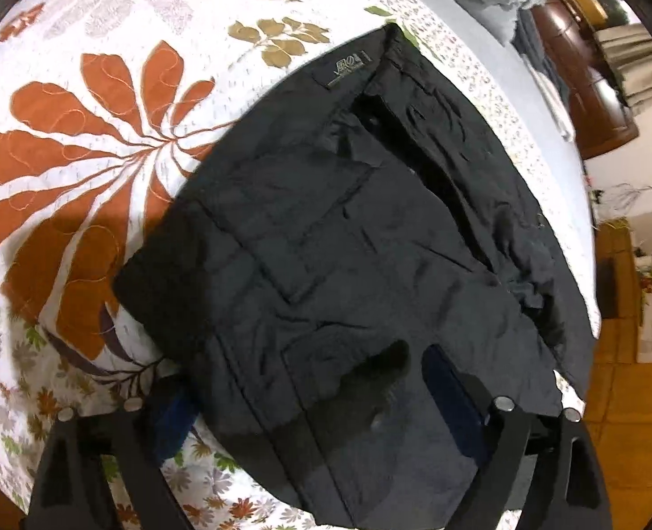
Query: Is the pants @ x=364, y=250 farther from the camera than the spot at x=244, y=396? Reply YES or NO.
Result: YES
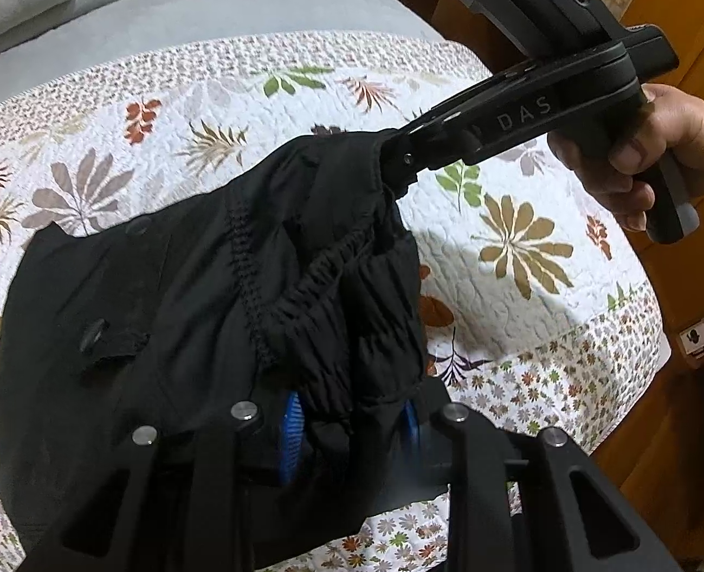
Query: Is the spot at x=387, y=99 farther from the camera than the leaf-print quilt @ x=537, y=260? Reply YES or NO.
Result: YES
